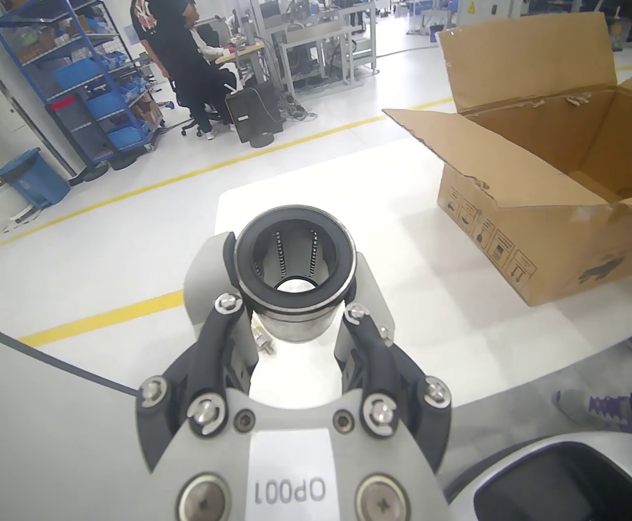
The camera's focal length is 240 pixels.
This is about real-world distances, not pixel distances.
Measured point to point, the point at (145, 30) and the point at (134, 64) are 1.48 m apart.
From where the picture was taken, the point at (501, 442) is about 0.63 m away.
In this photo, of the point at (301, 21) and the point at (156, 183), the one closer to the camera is the point at (156, 183).
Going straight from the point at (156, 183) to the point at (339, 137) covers 1.84 m.
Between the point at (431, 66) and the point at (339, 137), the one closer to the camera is the point at (339, 137).
